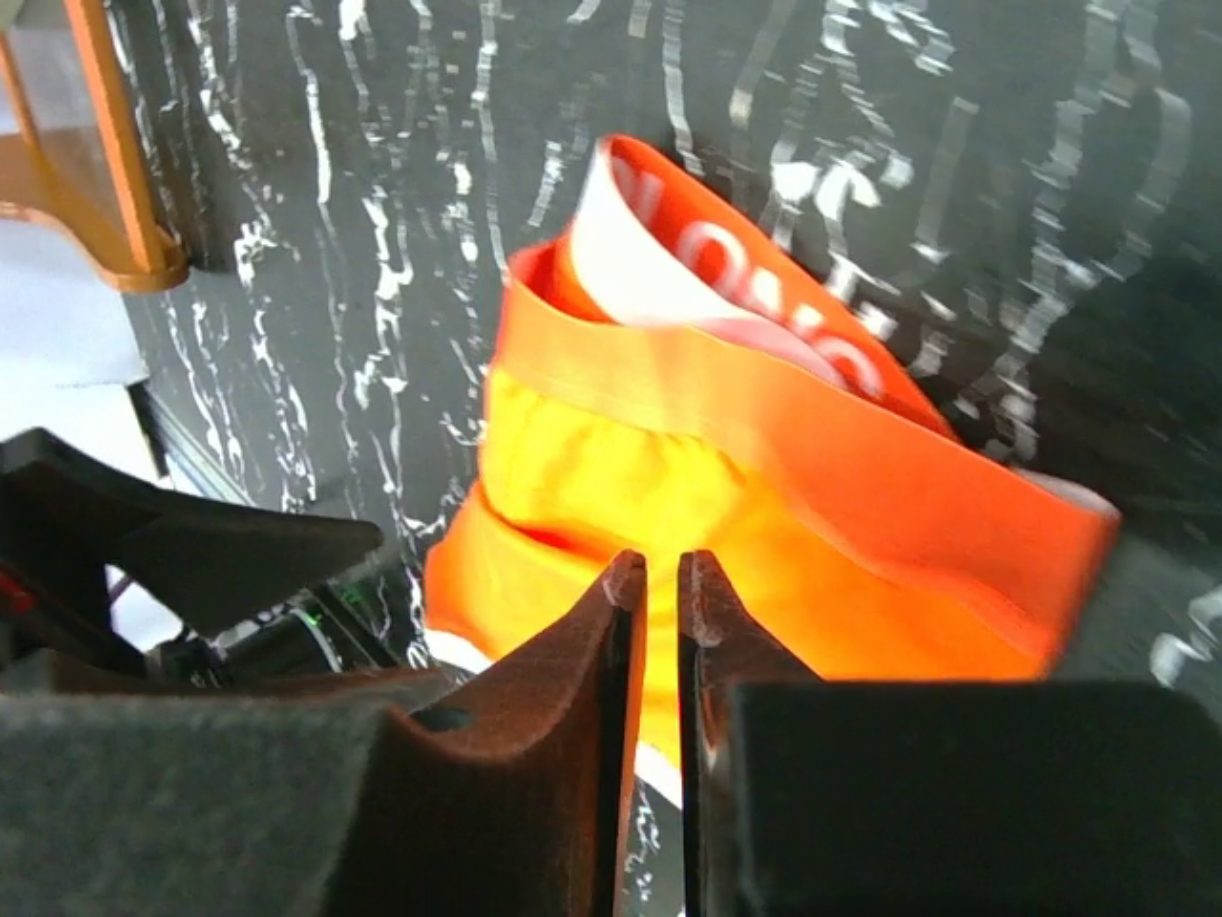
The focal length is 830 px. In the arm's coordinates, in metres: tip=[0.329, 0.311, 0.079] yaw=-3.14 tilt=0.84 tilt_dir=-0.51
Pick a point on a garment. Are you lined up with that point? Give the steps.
Garment: pixel (720, 434)
Where the gripper would land if it went straight down: (797, 483)
Offset right in the picture ≈ -0.019 m
Offset up in the picture ≈ 0.006 m
Picture right, in the arm's axes = (cos(yaw), sin(yaw)) = (cos(-3.14), sin(-3.14)) = (-1.000, -0.002)
Picture up, in the arm's axes = (-sin(yaw), cos(yaw)) = (0.002, -1.000)
Move = offset right · picture right + offset up · picture up = -0.019 · (-1.000, -0.002) + 0.006 · (0.002, -1.000) = (0.019, -0.006) m
New position = tip + move = (0.329, 0.311) + (0.019, -0.006) = (0.348, 0.305) m
Distance to move = √(0.019² + (-0.006)²) = 0.01992 m
Lined up (within 0.02 m)? 0.01992 < 0.02, so yes
